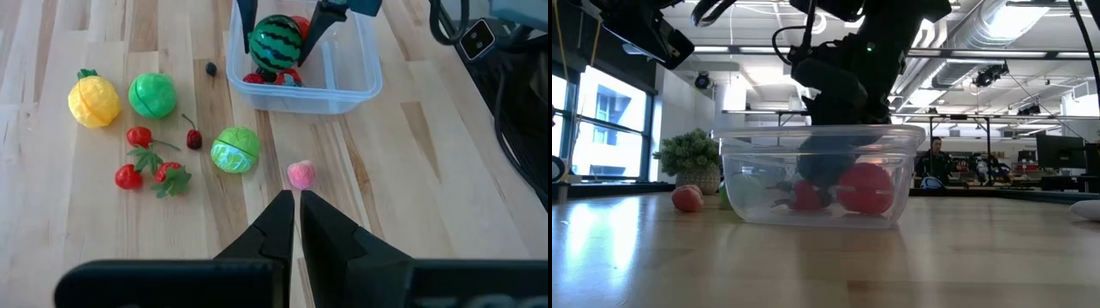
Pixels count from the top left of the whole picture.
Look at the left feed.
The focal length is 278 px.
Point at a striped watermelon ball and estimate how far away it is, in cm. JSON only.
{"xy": [276, 45], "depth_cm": 29.8}
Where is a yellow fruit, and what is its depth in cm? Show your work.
Location: (94, 101)
Edge pixels: (82, 125), (105, 79)
Size in pixels = √((105 - 82)² + (125 - 79)²) = 51 px
Physical size ≈ 5.6 cm
Depth = focal length × physical size / size in pixels = 278 × 5.6 / 51 = 30.5 cm
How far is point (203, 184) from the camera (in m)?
0.30
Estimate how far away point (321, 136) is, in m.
0.35
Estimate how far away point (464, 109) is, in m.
0.39
